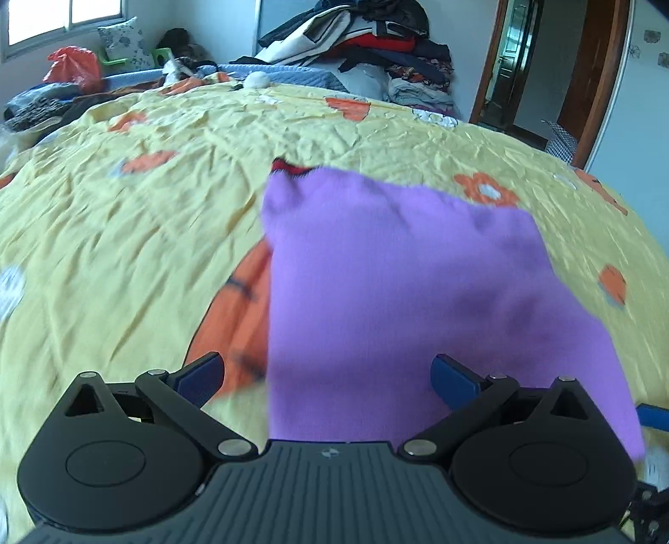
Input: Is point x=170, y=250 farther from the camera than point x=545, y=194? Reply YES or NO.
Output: NO
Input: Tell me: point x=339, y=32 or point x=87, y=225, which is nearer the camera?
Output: point x=87, y=225
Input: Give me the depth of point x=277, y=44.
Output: around 1622 mm
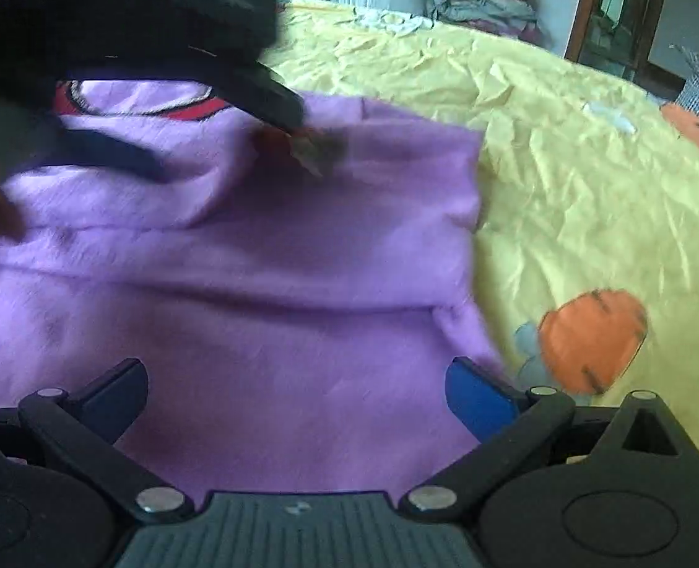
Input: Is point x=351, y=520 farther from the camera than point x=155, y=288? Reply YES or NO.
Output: NO
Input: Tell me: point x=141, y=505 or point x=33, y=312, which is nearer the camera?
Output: point x=141, y=505
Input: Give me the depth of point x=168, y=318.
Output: around 174 mm
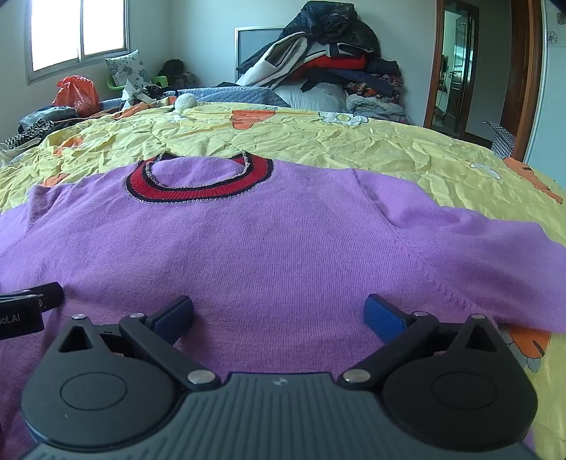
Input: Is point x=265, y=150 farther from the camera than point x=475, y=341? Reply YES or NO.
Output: YES
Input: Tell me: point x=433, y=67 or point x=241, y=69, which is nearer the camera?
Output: point x=433, y=67
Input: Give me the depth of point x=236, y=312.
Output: around 134 mm
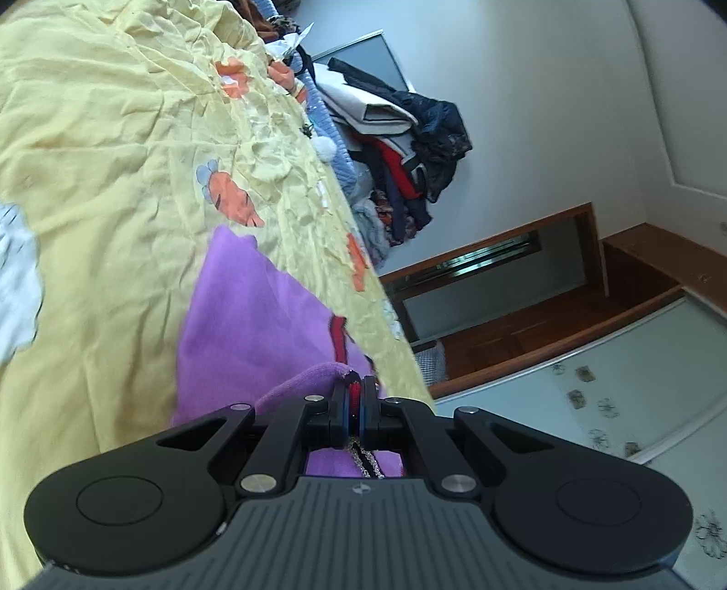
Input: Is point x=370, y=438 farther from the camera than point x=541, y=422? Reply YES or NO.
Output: NO
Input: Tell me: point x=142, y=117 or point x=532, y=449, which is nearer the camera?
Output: point x=532, y=449
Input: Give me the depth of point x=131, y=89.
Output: around 170 mm
